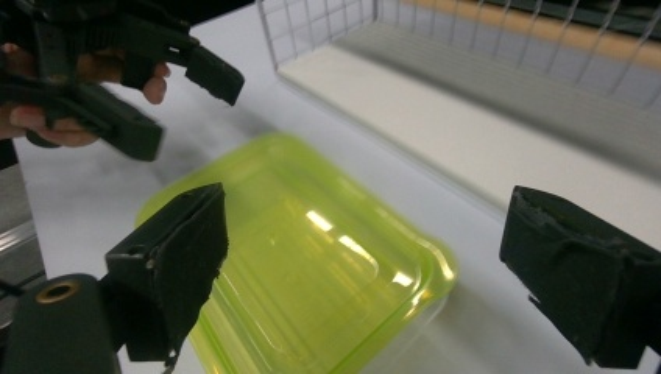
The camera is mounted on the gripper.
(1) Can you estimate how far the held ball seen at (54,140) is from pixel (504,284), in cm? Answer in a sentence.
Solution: I don't see any held ball in this image.
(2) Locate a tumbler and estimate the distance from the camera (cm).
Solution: This image doesn't seem to have a tumbler in it.
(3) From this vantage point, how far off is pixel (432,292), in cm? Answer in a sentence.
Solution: From the lens, pixel (432,292) is about 19.4 cm away.
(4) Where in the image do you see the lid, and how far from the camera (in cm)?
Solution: (312,257), 21.7 cm
